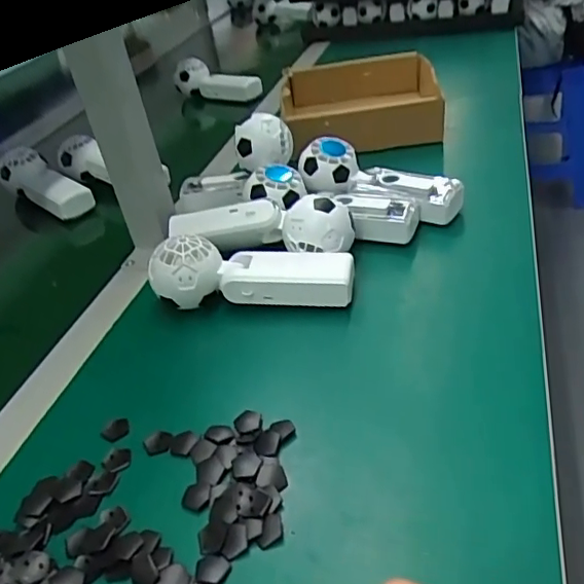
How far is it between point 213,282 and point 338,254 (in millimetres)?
107

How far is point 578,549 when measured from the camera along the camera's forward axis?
2.089 metres

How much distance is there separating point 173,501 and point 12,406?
0.571 ft

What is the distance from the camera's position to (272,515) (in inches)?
13.01

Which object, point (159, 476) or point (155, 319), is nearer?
point (159, 476)

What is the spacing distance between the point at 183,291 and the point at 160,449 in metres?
0.140

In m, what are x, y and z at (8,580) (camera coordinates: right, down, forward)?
(-0.156, 0.159, 0.319)

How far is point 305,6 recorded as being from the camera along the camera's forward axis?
1358 millimetres

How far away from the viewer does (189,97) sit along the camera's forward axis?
1032mm

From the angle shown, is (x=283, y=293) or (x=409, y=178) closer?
(x=283, y=293)

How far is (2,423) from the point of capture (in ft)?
1.422

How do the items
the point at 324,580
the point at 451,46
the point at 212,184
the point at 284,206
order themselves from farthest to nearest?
the point at 451,46, the point at 212,184, the point at 284,206, the point at 324,580

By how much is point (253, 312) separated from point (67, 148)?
1.385 feet

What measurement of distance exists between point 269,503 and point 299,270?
195 millimetres

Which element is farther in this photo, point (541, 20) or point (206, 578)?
point (541, 20)

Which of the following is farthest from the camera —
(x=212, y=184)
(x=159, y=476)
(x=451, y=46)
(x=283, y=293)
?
(x=451, y=46)

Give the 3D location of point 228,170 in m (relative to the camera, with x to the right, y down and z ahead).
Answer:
(-0.069, -0.133, 0.630)

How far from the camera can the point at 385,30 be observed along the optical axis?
1.243 metres

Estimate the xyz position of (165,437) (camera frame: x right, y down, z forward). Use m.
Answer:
(-0.086, 0.099, 0.392)

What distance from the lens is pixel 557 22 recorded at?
175.3cm

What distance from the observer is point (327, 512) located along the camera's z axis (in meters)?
0.331

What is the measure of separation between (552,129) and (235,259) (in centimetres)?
200.9

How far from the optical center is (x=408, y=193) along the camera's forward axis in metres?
0.554
